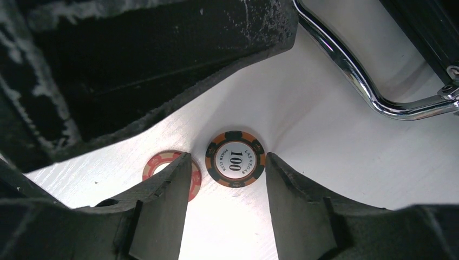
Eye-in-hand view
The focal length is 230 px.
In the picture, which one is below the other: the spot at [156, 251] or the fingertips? the spot at [156, 251]
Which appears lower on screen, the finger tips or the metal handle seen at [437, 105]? the finger tips
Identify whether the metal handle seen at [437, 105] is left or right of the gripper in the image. right
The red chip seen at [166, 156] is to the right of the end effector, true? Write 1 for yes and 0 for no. 0
